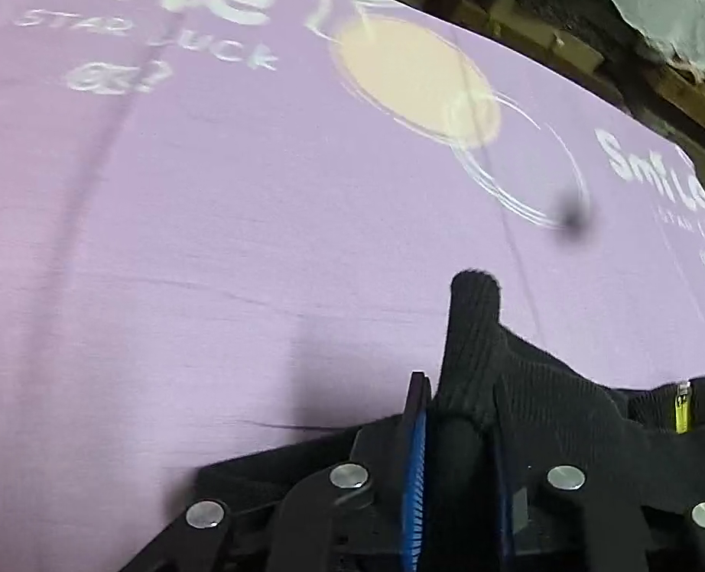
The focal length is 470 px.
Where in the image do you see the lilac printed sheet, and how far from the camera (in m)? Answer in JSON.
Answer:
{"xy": [112, 222], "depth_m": 0.186}

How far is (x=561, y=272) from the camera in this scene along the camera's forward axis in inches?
11.66

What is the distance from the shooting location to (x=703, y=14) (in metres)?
0.79

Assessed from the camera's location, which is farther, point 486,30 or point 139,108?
point 486,30

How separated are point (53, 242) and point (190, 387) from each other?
85 millimetres

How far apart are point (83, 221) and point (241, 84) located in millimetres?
132

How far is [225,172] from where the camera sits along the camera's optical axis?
0.739 feet

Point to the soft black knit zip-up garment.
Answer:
(532, 390)

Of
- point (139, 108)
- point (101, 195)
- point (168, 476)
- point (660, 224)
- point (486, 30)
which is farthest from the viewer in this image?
point (486, 30)

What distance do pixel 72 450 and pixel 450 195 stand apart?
0.815 feet

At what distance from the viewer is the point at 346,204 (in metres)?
0.25

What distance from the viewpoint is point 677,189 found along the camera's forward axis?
0.49m

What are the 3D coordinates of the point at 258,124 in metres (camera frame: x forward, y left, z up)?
(0.251, 0.056, 0.089)

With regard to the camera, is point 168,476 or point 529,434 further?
point 168,476

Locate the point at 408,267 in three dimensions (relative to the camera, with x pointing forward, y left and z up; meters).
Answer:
(0.243, -0.029, 0.009)

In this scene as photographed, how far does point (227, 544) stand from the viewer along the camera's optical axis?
7.0cm

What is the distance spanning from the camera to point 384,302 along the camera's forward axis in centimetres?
22.4

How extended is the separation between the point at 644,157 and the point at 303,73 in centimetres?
44.1

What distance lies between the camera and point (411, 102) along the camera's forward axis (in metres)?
0.33
